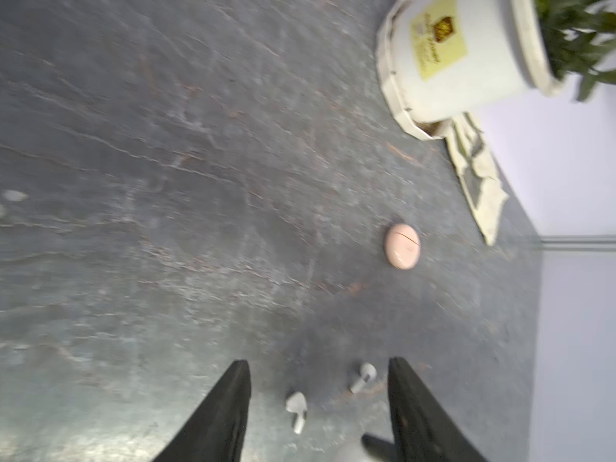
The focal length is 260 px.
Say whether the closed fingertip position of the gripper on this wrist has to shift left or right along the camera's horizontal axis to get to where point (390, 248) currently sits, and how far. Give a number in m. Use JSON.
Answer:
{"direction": "right", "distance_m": 0.093}

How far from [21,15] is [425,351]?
0.46 m

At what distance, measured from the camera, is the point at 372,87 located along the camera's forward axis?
11.89 inches

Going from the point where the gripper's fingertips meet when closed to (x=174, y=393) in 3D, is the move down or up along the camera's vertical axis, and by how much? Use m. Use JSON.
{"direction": "down", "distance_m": 0.051}

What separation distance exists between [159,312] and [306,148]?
17.2 centimetres

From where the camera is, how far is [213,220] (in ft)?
0.63

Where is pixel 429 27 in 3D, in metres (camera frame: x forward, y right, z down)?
(0.260, 0.125, -0.195)

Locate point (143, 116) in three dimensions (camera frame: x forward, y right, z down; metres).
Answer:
(0.169, -0.106, -0.069)

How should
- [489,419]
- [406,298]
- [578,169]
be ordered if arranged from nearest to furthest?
[406,298] < [489,419] < [578,169]

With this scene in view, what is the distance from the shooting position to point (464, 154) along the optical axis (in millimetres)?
414

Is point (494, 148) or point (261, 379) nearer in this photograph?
point (261, 379)

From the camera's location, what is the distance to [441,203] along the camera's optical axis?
0.39 meters

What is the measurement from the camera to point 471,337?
1.420 feet

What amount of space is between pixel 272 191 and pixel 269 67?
3.96 inches

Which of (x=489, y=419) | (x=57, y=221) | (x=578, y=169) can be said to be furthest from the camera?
(x=578, y=169)

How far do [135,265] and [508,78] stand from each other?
0.34m

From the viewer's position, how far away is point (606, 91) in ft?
1.26

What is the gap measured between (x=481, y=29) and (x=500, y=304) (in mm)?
481

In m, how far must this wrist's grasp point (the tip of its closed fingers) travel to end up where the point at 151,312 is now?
0.13

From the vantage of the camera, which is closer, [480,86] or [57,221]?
[57,221]

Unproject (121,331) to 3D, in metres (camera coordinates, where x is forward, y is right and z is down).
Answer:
(0.160, -0.112, 0.057)

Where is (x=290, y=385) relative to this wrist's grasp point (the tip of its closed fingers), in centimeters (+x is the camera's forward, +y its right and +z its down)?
(13.1, -1.7, 7.5)

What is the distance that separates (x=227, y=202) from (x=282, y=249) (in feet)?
0.19

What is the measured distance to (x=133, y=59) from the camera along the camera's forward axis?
0.17m

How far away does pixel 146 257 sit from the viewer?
0.552ft

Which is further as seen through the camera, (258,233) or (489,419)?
(489,419)

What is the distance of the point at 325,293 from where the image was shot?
25.1 centimetres
